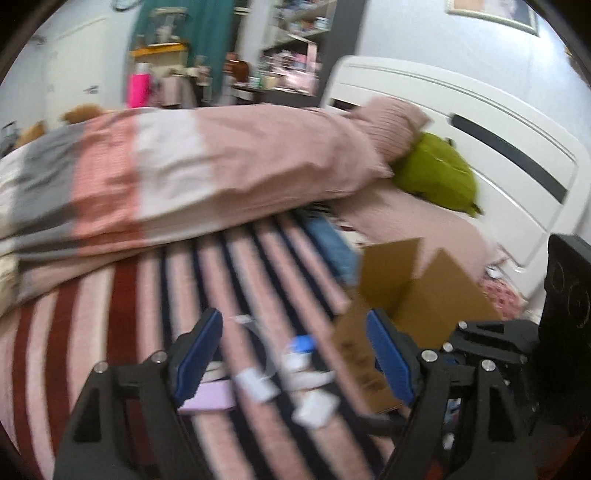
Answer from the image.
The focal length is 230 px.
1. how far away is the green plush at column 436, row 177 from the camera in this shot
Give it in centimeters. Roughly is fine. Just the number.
56
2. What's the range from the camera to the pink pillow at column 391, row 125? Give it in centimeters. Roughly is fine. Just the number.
51
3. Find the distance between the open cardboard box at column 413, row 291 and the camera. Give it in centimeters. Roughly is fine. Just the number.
33
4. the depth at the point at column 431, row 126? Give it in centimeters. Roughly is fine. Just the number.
68
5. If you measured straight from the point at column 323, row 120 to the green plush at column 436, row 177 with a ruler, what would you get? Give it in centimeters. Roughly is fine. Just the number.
37
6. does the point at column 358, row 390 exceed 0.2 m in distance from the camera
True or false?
true
